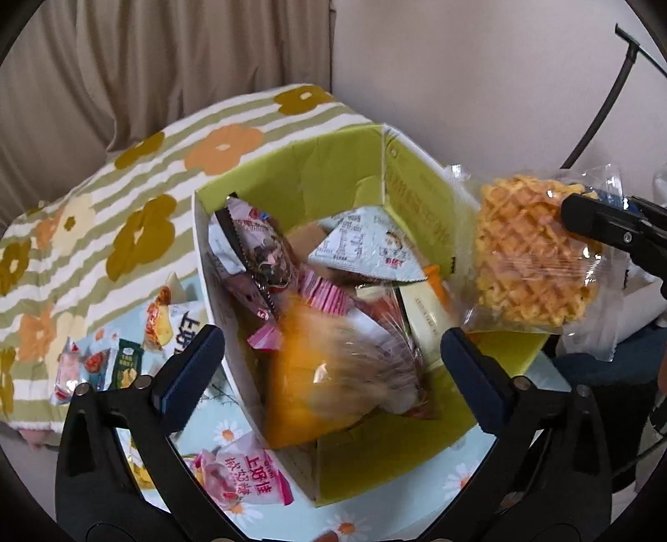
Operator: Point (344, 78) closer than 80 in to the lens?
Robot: Yes.
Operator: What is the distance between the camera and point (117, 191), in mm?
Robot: 696 mm.
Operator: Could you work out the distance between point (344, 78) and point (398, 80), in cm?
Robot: 37.3 cm.
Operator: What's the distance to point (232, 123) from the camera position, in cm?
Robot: 84.9 cm.
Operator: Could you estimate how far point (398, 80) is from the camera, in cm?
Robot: 76.9 cm.
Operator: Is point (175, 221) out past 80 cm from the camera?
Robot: No.
